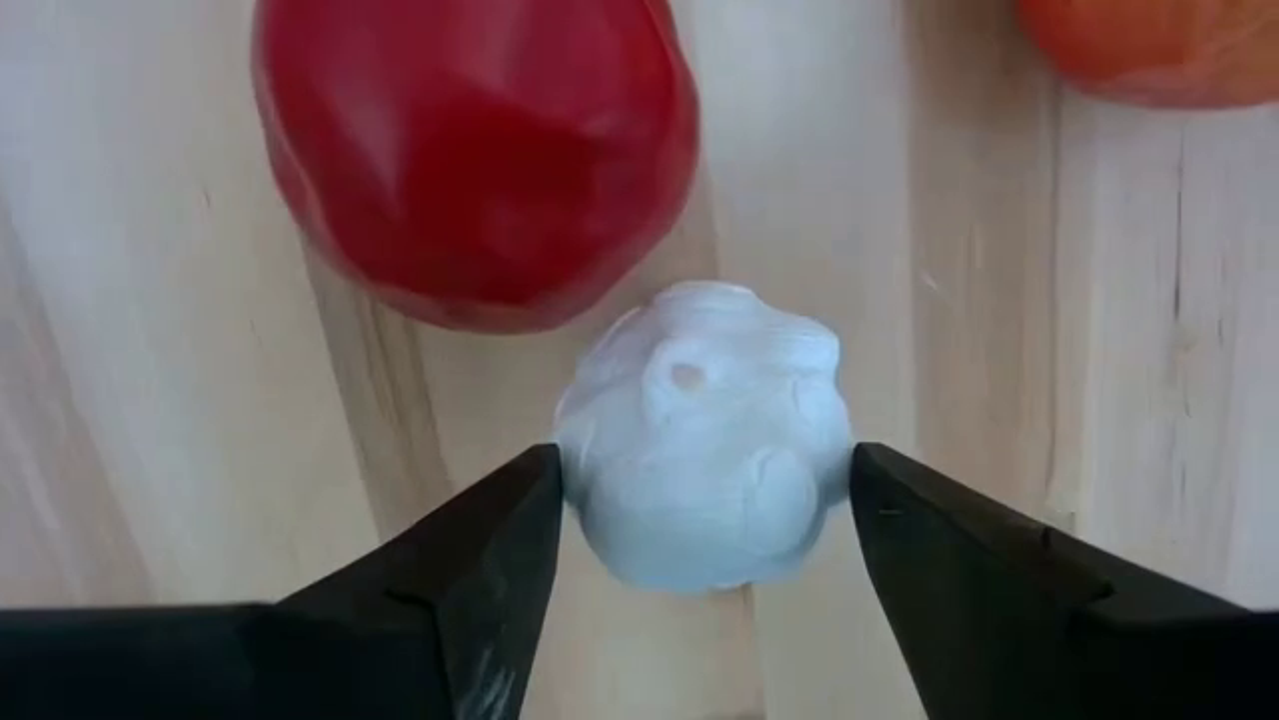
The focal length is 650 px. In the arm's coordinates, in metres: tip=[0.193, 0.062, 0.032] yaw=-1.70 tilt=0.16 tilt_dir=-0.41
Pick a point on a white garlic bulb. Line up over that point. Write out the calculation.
White garlic bulb: pixel (704, 465)
Going straight down, the gripper lands at: (714, 474)
Error right in the picture ≈ -0.003 m
Error up in the picture ≈ 0.005 m
Picture right, in the arm's axes = (cos(yaw), sin(yaw)) = (cos(-1.70), sin(-1.70)) = (-0.129, -0.992)
Picture up, in the arm's axes = (-sin(yaw), cos(yaw)) = (0.992, -0.129)
Move = error right * picture right + error up * picture up = -0.003 * (-0.129, -0.992) + 0.005 * (0.992, -0.129) = (0.005, 0.002) m
Goal = tip + move = (0.193, 0.062) + (0.005, 0.002) = (0.198, 0.064) m
Distance to move = sqrt(0.005^2 + 0.002^2) = 0.005 m
Lined up before moving (within 0.02 m)? 0.005 < 0.02, so yes
